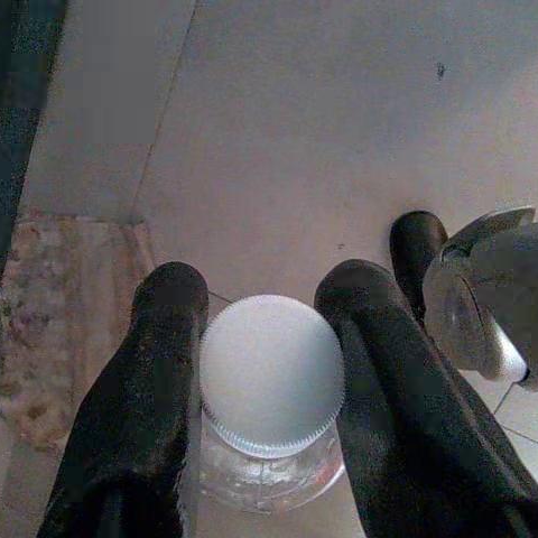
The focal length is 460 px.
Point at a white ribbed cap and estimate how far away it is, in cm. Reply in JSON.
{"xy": [270, 374], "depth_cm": 7.8}
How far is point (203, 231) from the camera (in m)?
0.631
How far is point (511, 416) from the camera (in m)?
0.595
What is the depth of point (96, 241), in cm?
63.4
